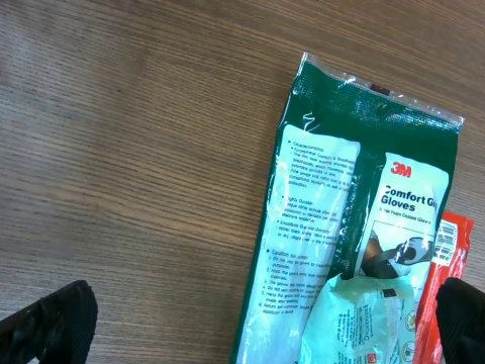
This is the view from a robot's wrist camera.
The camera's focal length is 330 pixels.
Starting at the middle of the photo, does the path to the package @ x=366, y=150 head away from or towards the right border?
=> Towards
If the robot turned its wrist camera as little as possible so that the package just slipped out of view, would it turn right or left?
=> Left
